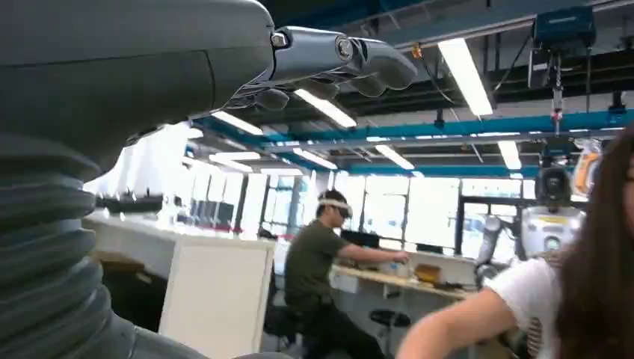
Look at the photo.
Operator: Tell me the distance from the camera to point x=143, y=206.
Robot: 83 cm.
Operator: depth from camera for point x=345, y=300
Robot: 237 cm.
Operator: Point x=325, y=256 from point x=143, y=206, distance?
Robot: 118 cm.
